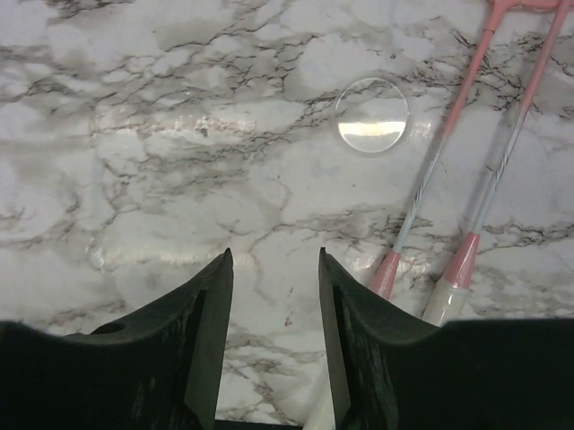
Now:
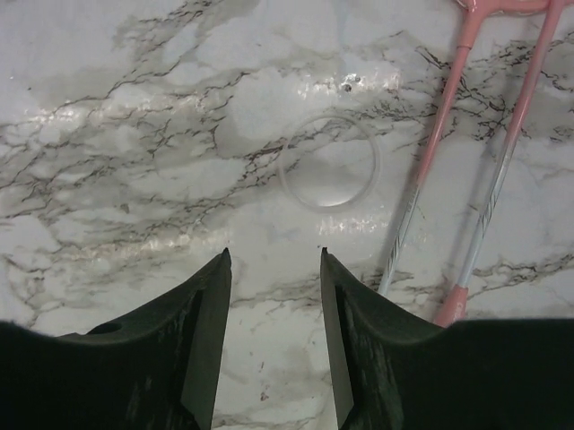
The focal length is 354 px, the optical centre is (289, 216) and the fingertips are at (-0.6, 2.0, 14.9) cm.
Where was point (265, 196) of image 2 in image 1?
[316, 136]
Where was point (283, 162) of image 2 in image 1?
[335, 109]
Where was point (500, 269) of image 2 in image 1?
[510, 229]
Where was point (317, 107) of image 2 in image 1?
[367, 69]
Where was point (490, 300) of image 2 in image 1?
[500, 258]
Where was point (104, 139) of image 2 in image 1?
[199, 75]
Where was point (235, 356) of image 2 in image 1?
[269, 279]
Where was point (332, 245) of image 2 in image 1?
[365, 186]
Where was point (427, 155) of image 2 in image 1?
[451, 117]
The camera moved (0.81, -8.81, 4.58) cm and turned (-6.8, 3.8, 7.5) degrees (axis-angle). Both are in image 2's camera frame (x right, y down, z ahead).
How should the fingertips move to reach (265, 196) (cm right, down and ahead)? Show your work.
Match in image 1: (316, 136)
Lens distortion: small
With the camera's turn undone = (316, 136) rotated by (6.8, -3.8, -7.5) degrees = (279, 89)
Shift in y = 89 - 196 = -107 px
Pixels from centre = 89 - 216 = -127 px
Depth = (focal length * move down - pixels from centre * move ahead) / shift = (354 * (-8.81) - (-127) * 4.58) / (-107) = (-3118.74 - (-581.66)) / (-107) = -2537.08 / (-107) = 23.7 cm
Right of the camera = (x - centre x) * depth / focal length = (265 - 289) * 23.7 / 354 = -1.6 cm
Down from the camera = (y - centre y) * depth / focal length = (196 - 216) * 23.7 / 354 = -1.3 cm
Offset = (right, down, depth) - fingertips = (-1.6, -1.3, 23.7) - (-0.6, 2.0, 14.9) = (-1.0, -3.3, 8.8) cm
Between the fingers? no
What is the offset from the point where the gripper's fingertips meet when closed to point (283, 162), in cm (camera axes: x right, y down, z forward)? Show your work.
Match in image 1: (335, 109)
Lens distortion: small
With the camera's turn undone = (335, 109) rotated by (6.8, -3.8, -7.5) degrees = (295, 58)
Shift in y = 58 - 162 = -104 px
Pixels from centre = 58 - 216 = -158 px
Depth = (focal length * move down - pixels from centre * move ahead) / shift = (354 * (-8.81) - (-158) * 4.58) / (-104) = (-3118.74 - (-723.64)) / (-104) = -2395.1 / (-104) = 23.0 cm
Right of the camera = (x - centre x) * depth / focal length = (283 - 289) * 23.0 / 354 = -0.4 cm
Down from the camera = (y - centre y) * depth / focal length = (162 - 216) * 23.0 / 354 = -3.5 cm
Offset = (right, down, depth) - fingertips = (-0.4, -3.5, 23.0) - (-0.6, 2.0, 14.9) = (0.2, -5.5, 8.1) cm
Between the fingers? no
